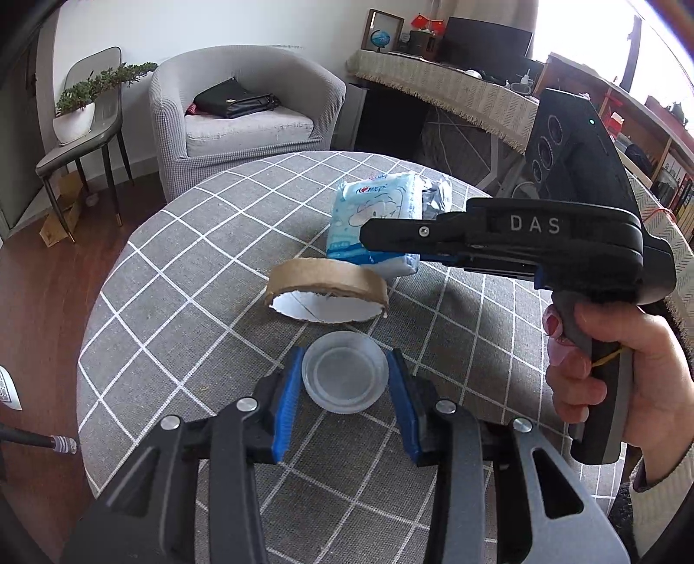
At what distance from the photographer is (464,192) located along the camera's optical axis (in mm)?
305

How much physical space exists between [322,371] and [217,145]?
2.890 ft

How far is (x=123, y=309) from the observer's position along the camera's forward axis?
0.392 ft

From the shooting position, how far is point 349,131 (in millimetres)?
1327

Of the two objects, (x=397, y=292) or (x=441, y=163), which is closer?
(x=397, y=292)

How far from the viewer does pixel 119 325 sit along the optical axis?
11.3 cm

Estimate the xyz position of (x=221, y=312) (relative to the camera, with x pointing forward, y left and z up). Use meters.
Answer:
(0.137, 0.068, -0.014)

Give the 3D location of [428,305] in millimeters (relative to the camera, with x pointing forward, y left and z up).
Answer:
(169, -55, -12)

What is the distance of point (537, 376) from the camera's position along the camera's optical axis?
0.478 ft

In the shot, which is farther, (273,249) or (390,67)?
(390,67)

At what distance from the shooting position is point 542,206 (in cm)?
7.3

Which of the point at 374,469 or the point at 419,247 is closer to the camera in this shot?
the point at 374,469

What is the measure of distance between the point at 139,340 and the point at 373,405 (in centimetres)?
13.1

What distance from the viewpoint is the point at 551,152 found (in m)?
0.109

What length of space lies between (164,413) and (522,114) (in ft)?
3.275

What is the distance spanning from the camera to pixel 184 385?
10.7cm

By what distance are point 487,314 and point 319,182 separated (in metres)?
0.188

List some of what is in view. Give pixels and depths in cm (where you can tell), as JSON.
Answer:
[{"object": "potted plant", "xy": [83, 113]}, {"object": "grey checked tablecloth", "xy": [195, 260], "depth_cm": 15.4}, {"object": "grey armchair", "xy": [243, 117], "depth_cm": 79.6}, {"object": "long cabinet", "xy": [456, 91], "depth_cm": 74.3}, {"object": "brown cardboard tape ring", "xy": [328, 282]}, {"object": "clear plastic lid", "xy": [345, 378]}]
